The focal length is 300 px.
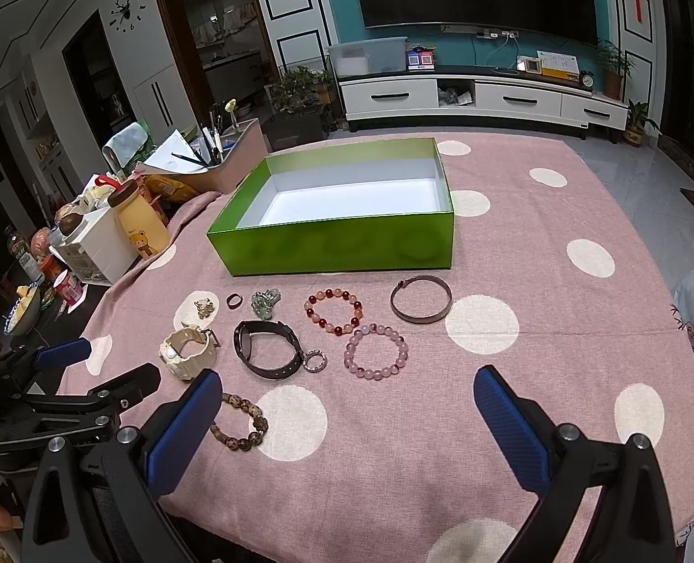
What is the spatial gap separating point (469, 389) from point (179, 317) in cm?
34.4

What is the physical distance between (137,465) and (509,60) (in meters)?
2.390

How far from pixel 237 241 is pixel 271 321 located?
107mm

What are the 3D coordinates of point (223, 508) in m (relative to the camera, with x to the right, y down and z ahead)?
(-0.103, 0.188, 0.182)

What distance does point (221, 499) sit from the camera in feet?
0.618

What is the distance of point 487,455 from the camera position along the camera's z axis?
18.2 cm

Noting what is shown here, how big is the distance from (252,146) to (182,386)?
522mm

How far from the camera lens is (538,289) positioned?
272mm

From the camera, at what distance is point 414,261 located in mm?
315

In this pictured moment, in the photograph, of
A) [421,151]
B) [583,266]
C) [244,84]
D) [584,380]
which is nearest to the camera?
[584,380]

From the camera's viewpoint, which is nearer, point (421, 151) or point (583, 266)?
point (583, 266)

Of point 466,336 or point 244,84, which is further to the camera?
point 244,84

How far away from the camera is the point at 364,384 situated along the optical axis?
246 mm

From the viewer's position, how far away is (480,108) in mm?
1529

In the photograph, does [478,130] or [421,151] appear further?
[478,130]

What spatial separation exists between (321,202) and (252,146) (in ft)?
0.927

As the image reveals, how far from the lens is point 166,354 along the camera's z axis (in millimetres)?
257

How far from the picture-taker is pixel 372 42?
4.497 feet

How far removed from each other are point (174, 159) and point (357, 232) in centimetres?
43.3

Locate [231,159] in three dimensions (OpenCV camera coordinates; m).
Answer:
(-0.233, -0.246, 0.545)

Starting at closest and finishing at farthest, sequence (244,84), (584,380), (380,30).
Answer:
1. (584,380)
2. (380,30)
3. (244,84)

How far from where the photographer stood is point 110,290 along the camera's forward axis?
0.390 meters

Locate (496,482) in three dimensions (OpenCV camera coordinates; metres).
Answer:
(0.109, 0.148, 0.165)
